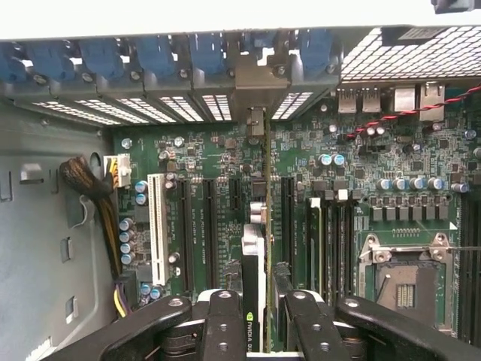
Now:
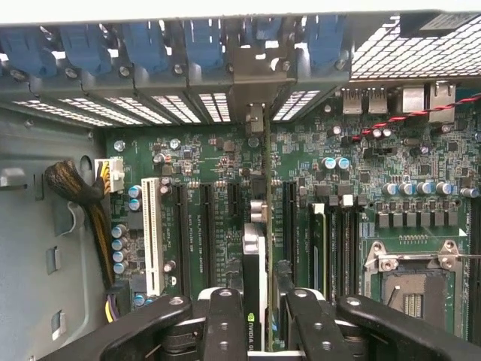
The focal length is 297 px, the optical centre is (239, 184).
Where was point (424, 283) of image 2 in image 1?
[416, 274]
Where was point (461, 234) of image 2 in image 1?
[451, 227]
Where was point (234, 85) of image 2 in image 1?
[235, 90]
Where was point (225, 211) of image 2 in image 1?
[226, 205]
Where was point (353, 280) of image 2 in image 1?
[348, 271]
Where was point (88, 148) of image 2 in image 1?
[97, 145]
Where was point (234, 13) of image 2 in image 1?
[233, 28]
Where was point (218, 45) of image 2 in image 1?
[219, 52]
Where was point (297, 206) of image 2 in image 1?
[295, 200]
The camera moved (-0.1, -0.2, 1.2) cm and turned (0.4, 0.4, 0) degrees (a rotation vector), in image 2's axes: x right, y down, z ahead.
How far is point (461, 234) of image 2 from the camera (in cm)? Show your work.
Match in image 1: (451, 227)
Lens distortion: small
With the camera's turn undone = (451, 227) rotated by (-0.4, -0.4, 0) degrees = (448, 229)
Disparity in x = 448 - 461 = -13 px
Pixels from centre = 448 - 239 = 209 px
Depth = (focal length · move right - pixels from centre · move ahead) / disparity = (297 · (-0.1) - 209 · 1.2) / (-13) = (-29.7 - 250.8) / (-13) = -280.5 / (-13) = 21.6 cm
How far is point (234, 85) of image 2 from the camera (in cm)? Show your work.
Match in image 1: (235, 90)
Lens distortion: small
With the camera's turn undone = (235, 90) rotated by (-0.4, -0.4, 0) degrees = (233, 92)
Disparity in y = 92 - 85 = 7 px, too small to triangulate
Depth ≈ 11.5 cm
